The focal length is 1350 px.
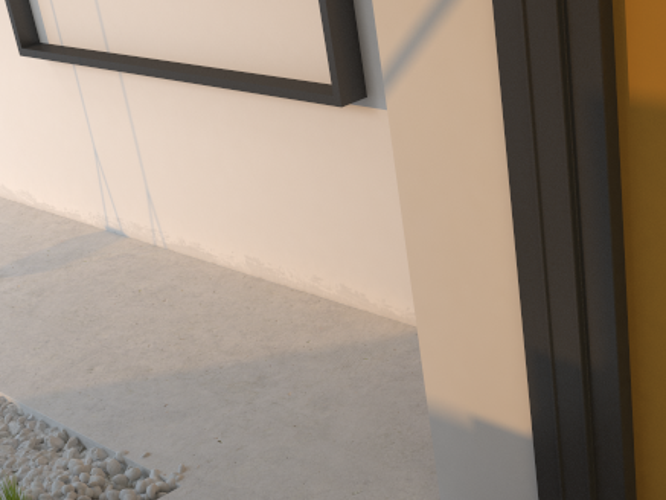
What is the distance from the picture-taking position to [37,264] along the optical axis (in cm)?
557

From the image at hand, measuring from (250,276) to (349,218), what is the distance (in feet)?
2.31

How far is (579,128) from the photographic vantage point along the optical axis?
2468 millimetres

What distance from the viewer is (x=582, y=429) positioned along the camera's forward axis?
2702 mm

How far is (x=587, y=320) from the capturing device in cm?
261

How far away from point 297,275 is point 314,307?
7.2 inches

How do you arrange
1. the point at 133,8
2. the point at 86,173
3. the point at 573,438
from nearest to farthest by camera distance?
the point at 573,438 → the point at 133,8 → the point at 86,173

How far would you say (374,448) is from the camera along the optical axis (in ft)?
12.3

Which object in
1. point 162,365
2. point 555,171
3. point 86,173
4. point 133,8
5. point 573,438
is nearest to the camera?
point 555,171

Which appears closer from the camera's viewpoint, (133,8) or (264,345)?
(264,345)

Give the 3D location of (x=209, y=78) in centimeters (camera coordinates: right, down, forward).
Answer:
(-41, -56, 465)

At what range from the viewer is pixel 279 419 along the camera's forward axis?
13.1 ft

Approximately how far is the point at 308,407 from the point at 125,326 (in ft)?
3.45

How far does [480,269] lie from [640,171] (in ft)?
1.66

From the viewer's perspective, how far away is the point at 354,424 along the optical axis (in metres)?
3.89

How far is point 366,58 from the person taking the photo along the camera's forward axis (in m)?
4.18

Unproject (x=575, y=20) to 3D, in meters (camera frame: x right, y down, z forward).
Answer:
(0.42, -0.39, 2.39)

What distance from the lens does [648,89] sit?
2369 millimetres

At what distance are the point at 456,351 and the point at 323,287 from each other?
1.79 meters

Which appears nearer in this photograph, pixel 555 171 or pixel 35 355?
pixel 555 171

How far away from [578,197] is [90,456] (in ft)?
6.69

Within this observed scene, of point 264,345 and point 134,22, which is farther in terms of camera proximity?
point 134,22

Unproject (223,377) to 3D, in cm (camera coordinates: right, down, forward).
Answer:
(-35, 41, 432)
